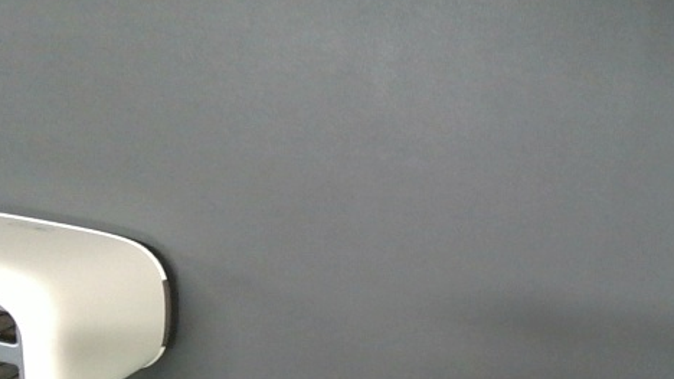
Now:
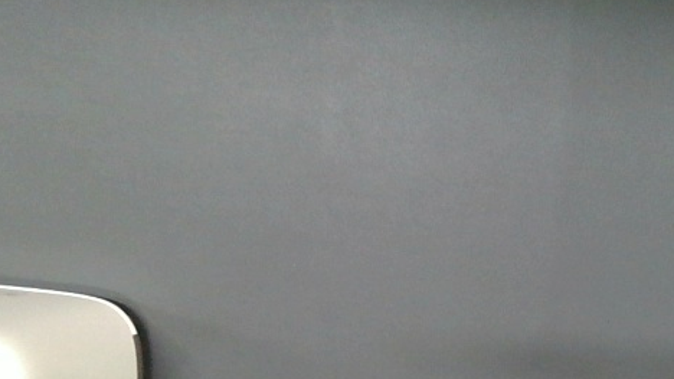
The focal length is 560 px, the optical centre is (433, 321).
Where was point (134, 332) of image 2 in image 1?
[164, 277]
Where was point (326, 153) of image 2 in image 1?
[376, 104]
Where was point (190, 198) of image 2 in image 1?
[229, 141]
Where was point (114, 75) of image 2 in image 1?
[155, 1]
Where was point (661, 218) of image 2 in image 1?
out of view
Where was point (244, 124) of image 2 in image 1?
[291, 66]
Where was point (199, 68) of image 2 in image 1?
[247, 0]
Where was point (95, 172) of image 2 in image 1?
[130, 105]
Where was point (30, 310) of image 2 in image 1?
[61, 248]
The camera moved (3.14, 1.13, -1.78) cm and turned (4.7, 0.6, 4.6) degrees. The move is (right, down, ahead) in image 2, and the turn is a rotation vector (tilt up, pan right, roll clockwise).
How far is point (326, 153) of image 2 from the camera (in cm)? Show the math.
In image 1: (376, 104)
Lens distortion: small
With the camera's turn undone = (376, 104) rotated by (-4.7, -0.6, -4.6) degrees = (357, 160)
Disparity in x = 357 - 326 = 31 px
Pixels from centre = 357 - 433 = -76 px
Depth = (focal length · move right - pixels from centre · move ahead) / disparity = (560 · 3.14 - (-76) · (-1.78)) / 31 = (1758.4 - 135.28) / 31 = 1623.12 / 31 = 52.4 cm
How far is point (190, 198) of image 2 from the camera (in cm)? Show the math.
In image 1: (229, 141)
Lens distortion: small
With the camera's turn undone = (229, 141) rotated by (-4.7, -0.6, -4.6) degrees = (215, 207)
Disparity in x = 215 - 190 = 25 px
Pixels from centre = 215 - 433 = -218 px
Depth = (focal length · move right - pixels from centre · move ahead) / disparity = (560 · 3.14 - (-218) · (-1.78)) / 25 = (1758.4 - 388.04) / 25 = 1370.36 / 25 = 54.8 cm
